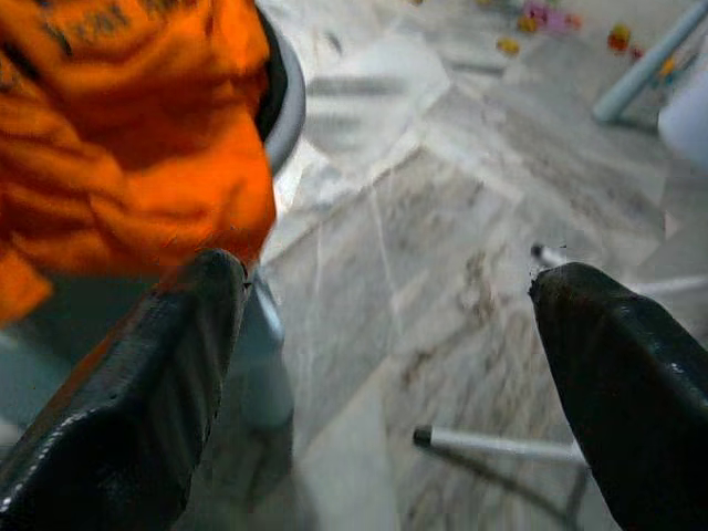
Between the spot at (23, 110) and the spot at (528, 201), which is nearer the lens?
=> The spot at (23, 110)
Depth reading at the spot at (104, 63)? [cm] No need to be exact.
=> 22 centimeters
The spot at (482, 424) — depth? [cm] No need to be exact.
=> 81 centimeters
